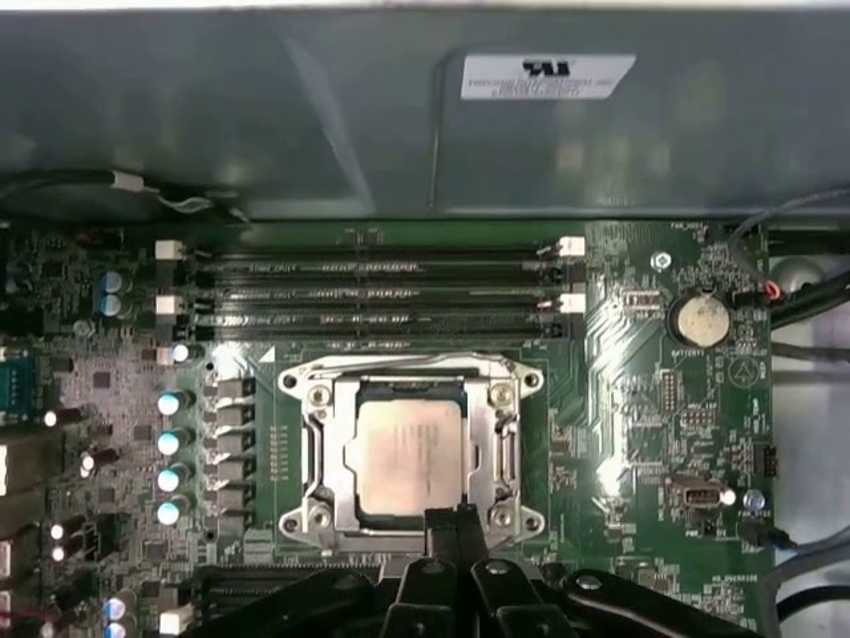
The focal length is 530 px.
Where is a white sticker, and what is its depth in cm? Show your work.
Location: (533, 76)
Opposite edges: (464, 76), (623, 76)
Size in pixels = 623 - 464 = 159 px
Real size: about 3.0 cm
Depth = focal length * real size / size in pixels = 530 * 3.0 / 159 = 10.0 cm
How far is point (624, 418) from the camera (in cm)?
20.6
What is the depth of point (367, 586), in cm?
10.7
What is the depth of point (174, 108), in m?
0.116
